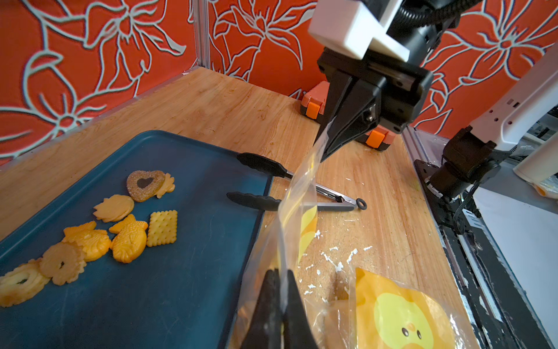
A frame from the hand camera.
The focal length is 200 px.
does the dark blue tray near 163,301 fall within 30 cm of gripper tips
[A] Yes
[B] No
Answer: [A] Yes
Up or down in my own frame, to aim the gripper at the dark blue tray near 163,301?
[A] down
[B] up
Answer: [A] down
